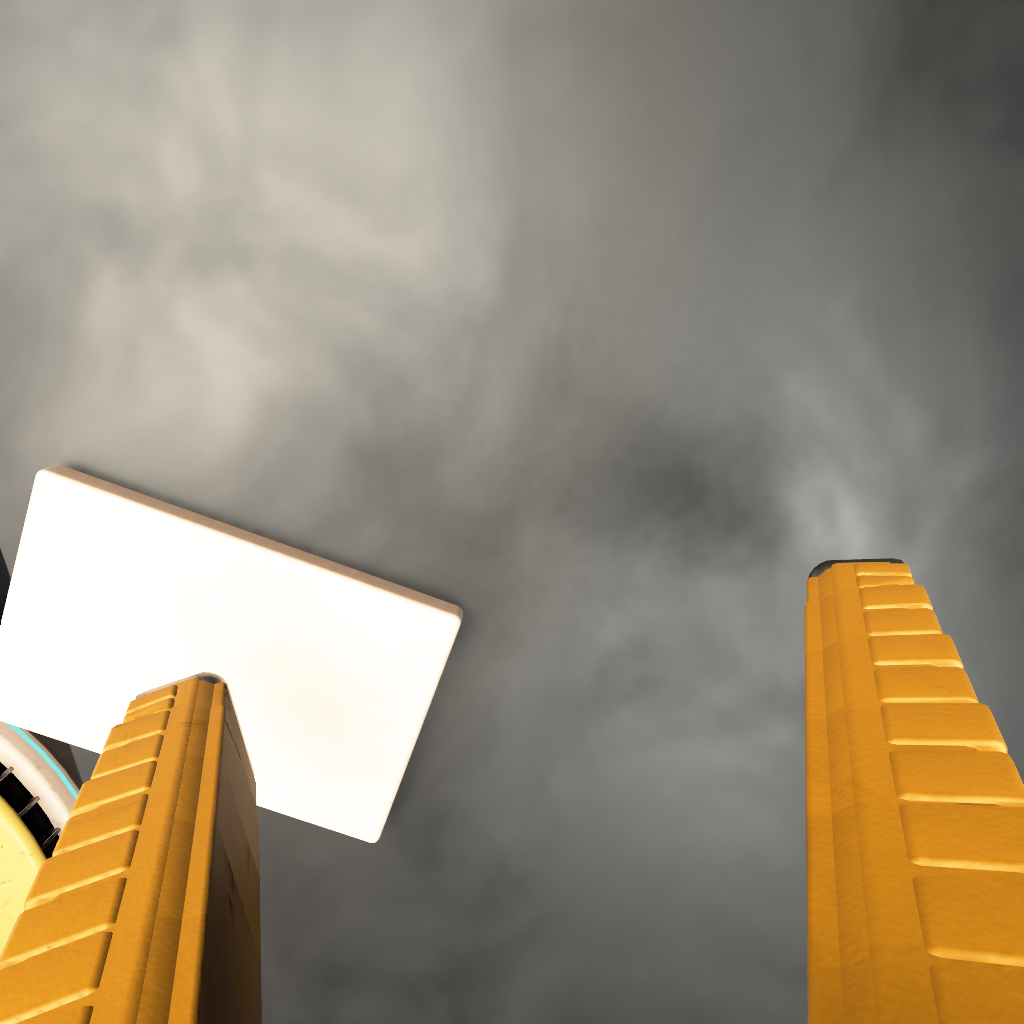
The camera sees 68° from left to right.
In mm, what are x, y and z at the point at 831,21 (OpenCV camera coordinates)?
(71, -109, 170)

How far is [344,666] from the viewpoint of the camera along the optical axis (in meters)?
0.195

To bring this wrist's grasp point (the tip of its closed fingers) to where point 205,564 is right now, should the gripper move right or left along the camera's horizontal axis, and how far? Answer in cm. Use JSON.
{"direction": "left", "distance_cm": 7.8}

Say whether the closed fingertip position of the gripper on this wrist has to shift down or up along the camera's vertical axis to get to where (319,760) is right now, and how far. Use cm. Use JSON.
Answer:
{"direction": "down", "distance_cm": 3.0}

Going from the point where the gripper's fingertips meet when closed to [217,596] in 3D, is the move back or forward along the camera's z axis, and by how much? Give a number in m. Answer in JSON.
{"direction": "forward", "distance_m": 0.026}

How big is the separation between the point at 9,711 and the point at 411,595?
0.110 m

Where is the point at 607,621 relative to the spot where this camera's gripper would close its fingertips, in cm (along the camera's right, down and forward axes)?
(2.3, -0.7, 3.7)

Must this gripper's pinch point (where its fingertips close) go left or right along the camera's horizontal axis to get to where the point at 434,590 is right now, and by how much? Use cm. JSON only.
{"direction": "left", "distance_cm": 2.2}

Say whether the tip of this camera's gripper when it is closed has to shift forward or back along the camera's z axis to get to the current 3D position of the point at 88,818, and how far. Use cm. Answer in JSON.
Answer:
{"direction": "back", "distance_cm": 5.5}

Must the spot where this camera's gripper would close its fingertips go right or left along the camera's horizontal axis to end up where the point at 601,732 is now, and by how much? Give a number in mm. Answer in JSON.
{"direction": "right", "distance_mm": 23}

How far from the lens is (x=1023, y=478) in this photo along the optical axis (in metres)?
0.192

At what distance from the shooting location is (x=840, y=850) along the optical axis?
0.078 meters

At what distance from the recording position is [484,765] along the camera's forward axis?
0.212 m

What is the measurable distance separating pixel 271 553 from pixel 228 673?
3.4 centimetres

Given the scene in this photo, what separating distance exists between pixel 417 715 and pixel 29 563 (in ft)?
0.340

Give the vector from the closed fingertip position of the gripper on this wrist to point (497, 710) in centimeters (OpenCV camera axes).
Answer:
(-0.6, 1.9, 4.3)

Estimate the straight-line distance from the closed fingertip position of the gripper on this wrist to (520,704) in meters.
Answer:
0.046

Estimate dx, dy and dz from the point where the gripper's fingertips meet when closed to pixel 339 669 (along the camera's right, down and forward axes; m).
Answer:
(-0.046, 0.005, 0.030)

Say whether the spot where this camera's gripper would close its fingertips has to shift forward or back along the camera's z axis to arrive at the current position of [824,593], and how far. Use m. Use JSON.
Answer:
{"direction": "back", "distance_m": 0.022}

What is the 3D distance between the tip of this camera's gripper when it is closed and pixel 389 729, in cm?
5.2
